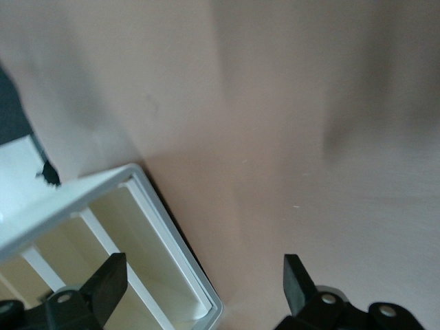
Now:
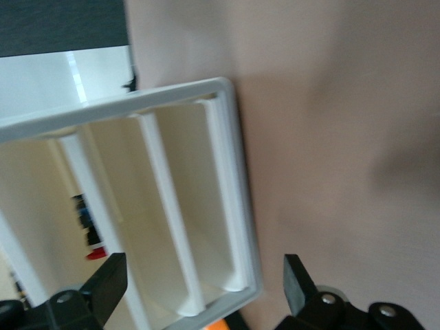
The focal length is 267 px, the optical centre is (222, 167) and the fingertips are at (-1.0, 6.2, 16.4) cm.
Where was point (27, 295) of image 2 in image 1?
out of view
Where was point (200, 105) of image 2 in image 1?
[123, 188]
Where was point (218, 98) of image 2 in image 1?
[133, 178]
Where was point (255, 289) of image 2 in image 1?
[217, 307]
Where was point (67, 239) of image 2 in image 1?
out of view
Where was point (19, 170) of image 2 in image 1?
out of view
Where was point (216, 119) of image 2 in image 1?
[137, 195]
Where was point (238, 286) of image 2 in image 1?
[204, 311]
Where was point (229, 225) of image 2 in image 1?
[177, 266]
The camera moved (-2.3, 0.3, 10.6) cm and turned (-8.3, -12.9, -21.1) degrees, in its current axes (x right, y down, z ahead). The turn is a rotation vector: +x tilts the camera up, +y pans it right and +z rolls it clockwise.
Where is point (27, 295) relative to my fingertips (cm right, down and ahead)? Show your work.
Match in image 1: out of view, so can't triangulate
Estimated depth ~ 22.7 cm
Right of the camera = (x - centre x) * depth / focal length = (27 - 222) * 22.7 / 267 = -16.6 cm
Down from the camera = (y - centre y) * depth / focal length = (295 - 167) * 22.7 / 267 = 10.9 cm
From the fingertips = (right, down, depth) - fingertips = (-16.6, 10.9, 22.7) - (-1.0, 6.2, 16.4) = (-15.6, 4.7, 6.3) cm
Between the fingers? no
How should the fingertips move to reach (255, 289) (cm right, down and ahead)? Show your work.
Match in image 1: (217, 307)
Lens distortion: small
Corrected for the turn = (217, 307) rotated by (8.3, 12.9, 21.1) degrees = (234, 262)
Parallax in y = 262 - 289 = -27 px
Pixels from centre = 262 - 167 = 95 px
Depth = (focal length * move down - pixels from centre * move ahead) / parallax = (267 * 0.3 - 95 * 10.6) / (-27) = (80.1 - 1007) / (-27) = -926.9 / (-27) = 34.3 cm
Right of the camera = (x - centre x) * depth / focal length = (255 - 222) * 34.3 / 267 = 4.2 cm
Down from the camera = (y - centre y) * depth / focal length = (289 - 167) * 34.3 / 267 = 15.7 cm
From the fingertips = (right, down, depth) - fingertips = (4.2, 15.7, 34.3) - (-1.0, 6.2, 16.4) = (5.2, 9.5, 17.9) cm
Between the fingers? no
